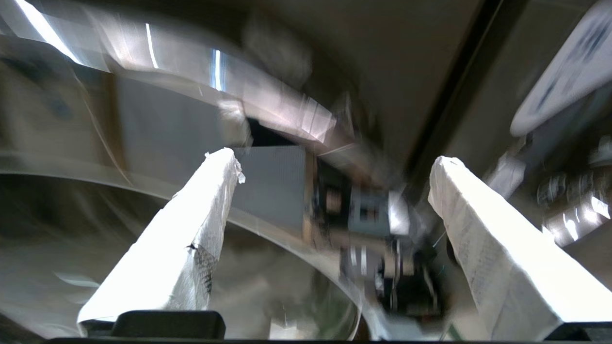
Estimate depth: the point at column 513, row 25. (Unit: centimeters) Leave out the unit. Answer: 32.9
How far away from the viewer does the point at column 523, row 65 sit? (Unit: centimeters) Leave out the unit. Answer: 34.8
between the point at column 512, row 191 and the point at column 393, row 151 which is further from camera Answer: point at column 512, row 191
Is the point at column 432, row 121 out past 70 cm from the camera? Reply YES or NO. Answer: NO
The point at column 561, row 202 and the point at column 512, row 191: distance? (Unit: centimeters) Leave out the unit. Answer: 18.8
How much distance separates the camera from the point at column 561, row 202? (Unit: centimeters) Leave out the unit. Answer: 60.4
